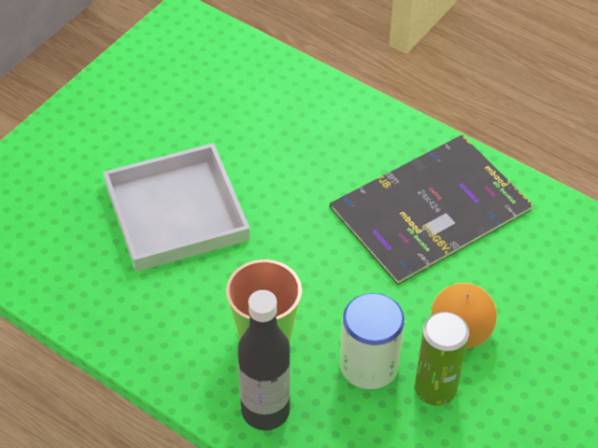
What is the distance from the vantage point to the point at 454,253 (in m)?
1.683

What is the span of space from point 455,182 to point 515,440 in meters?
0.399

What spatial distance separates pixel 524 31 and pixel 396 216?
172.5 cm

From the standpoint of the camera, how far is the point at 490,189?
173.9cm

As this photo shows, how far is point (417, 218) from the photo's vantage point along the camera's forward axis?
170.6 cm

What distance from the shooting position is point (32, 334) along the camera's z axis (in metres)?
1.623

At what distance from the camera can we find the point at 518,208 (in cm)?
171.9

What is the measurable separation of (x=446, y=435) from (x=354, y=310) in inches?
7.49

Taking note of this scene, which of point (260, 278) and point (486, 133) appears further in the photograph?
point (486, 133)

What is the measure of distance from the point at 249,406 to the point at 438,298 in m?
0.276

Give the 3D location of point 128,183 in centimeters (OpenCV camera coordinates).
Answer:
(-23.8, -5.7, 175.1)

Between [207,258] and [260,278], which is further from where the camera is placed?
[207,258]

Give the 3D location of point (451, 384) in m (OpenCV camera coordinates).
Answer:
(0.183, 0.192, 1.499)

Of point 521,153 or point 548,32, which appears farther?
point 548,32

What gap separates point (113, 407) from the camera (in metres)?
2.590

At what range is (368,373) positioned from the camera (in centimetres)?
151.8

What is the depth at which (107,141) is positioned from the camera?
5.918 feet

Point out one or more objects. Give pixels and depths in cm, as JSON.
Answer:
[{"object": "book", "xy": [430, 208], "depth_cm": 171.8}]
